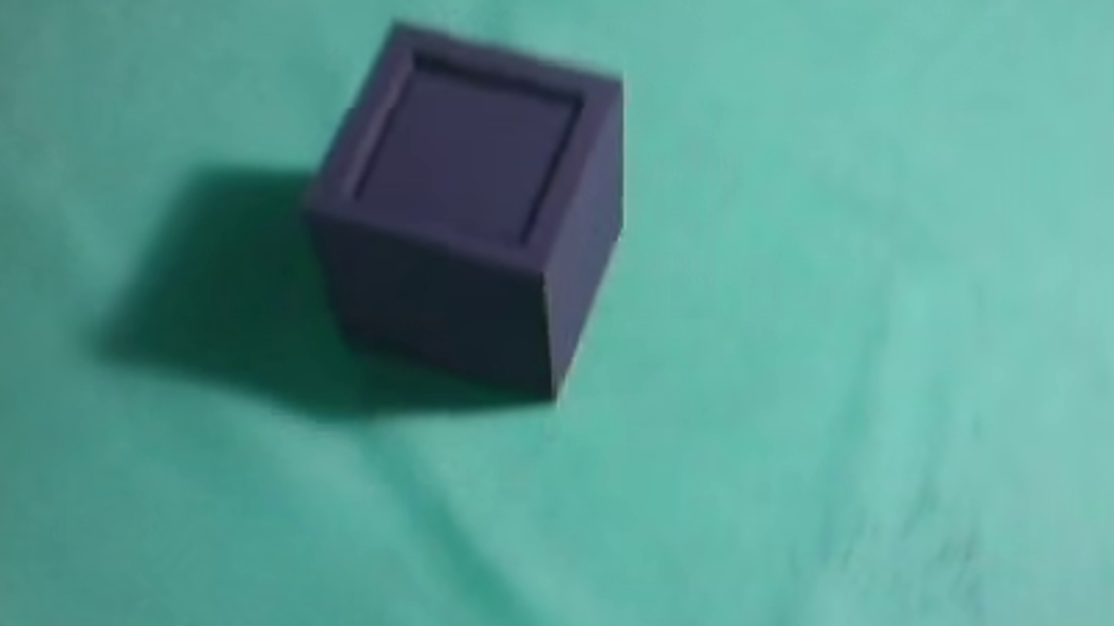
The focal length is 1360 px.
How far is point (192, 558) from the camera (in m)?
0.443
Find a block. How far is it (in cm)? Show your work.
Pixel: (464, 150)
Edges: (419, 361), (513, 51)
Apparent size = √((513 − 419)² + (361 − 51)²) = 324 px
Real size ≈ 10.9 cm
Depth = focal length × real size / apparent size = 1360 × 10.9 / 324 = 45.8 cm
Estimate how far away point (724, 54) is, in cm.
54.5
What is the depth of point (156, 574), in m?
0.440
